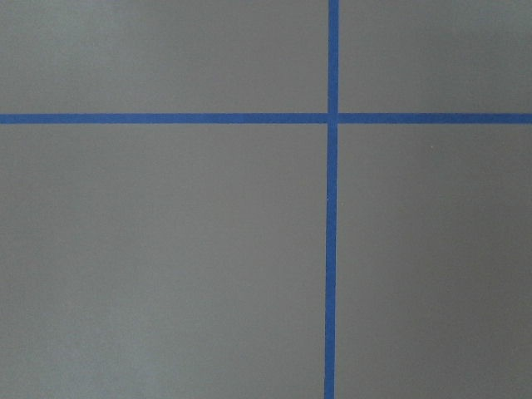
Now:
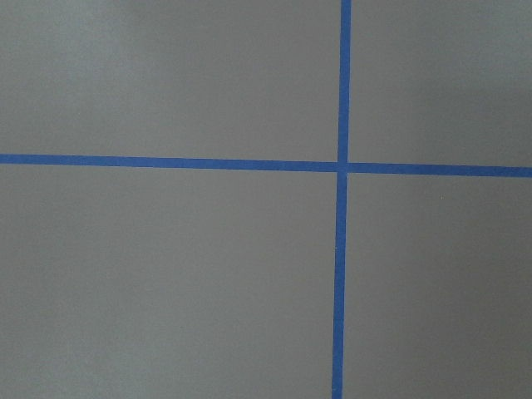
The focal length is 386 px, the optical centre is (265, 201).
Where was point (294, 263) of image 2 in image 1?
[287, 214]
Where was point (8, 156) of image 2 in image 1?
out of view
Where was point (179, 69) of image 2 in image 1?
[166, 22]
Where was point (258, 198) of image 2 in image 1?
[250, 151]
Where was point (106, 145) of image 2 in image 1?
[96, 102]
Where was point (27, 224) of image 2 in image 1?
[23, 183]
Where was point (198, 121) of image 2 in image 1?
[187, 75]
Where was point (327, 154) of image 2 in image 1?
[318, 104]
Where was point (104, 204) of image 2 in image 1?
[97, 161]
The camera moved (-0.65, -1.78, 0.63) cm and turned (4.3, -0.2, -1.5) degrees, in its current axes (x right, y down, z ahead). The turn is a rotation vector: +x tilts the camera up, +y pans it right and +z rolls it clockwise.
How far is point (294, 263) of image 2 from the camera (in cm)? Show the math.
Same point in image 1: (287, 214)
Lens distortion: small
Corrected for the turn = (287, 214) rotated by (-4.3, 0.2, 1.5) degrees = (288, 244)
Parallax in y = 244 - 263 = -19 px
Pixels from centre = 244 - 201 = 43 px
Depth = (focal length · move down - pixels from centre · move ahead) / parallax = (386 · (-1.78) - 43 · 0.63) / (-19) = (-687.08 - 27.09) / (-19) = -714.17 / (-19) = 37.6 cm
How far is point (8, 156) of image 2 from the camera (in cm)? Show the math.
Same point in image 1: out of view, so can't triangulate
Depth by eye ≈ 39.7 cm
